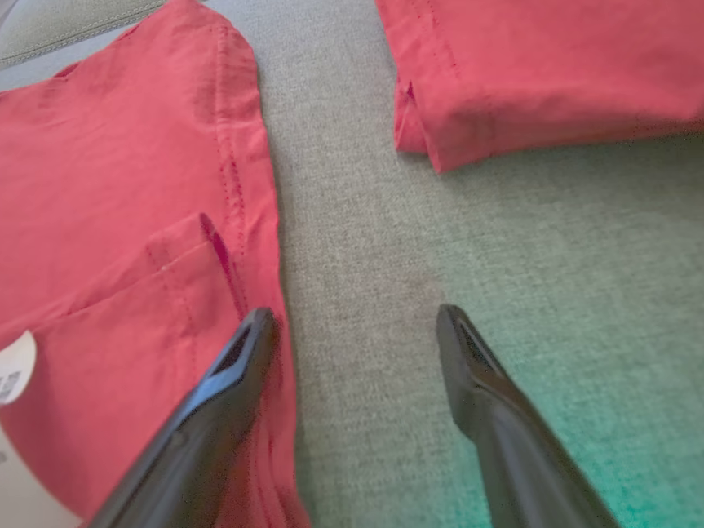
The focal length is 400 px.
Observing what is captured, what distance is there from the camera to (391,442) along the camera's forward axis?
88mm

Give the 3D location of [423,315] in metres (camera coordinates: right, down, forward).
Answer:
(0.018, 0.013, 0.103)

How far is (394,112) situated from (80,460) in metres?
0.140

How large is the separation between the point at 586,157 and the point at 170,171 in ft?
0.451

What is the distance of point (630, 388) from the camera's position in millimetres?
87

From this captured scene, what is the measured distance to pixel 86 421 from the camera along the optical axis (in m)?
0.098

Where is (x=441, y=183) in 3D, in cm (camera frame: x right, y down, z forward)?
(2.8, -2.5, 12.6)

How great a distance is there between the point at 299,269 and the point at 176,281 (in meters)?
0.035

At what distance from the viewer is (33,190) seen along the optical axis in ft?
0.518

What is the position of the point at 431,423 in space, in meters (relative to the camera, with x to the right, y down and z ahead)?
(0.018, 0.036, 0.089)

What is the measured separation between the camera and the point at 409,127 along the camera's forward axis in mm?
128

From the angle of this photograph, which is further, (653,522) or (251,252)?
(251,252)

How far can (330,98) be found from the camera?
0.524 feet

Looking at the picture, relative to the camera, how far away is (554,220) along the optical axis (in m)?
0.112

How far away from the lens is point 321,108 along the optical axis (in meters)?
0.157

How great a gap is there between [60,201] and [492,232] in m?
0.155

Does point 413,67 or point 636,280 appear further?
point 413,67

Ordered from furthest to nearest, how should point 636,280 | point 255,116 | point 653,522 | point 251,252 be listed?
point 255,116 → point 251,252 → point 636,280 → point 653,522

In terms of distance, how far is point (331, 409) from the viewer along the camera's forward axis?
9.3 cm

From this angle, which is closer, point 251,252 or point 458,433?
point 458,433

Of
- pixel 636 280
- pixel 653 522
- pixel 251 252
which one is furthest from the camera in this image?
pixel 251 252

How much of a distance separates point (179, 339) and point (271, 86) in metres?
0.116

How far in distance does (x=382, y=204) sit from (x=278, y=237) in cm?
3.3
